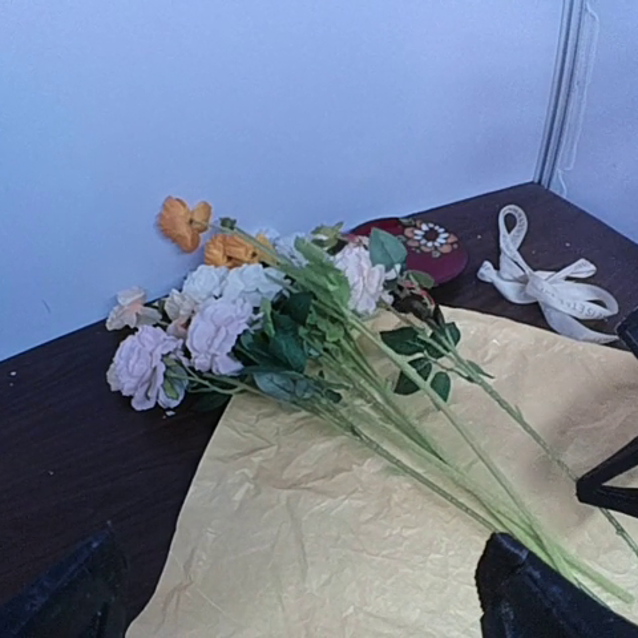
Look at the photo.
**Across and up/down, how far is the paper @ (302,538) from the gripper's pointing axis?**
right 1 mm; down 177 mm

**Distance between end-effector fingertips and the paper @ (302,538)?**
234 mm

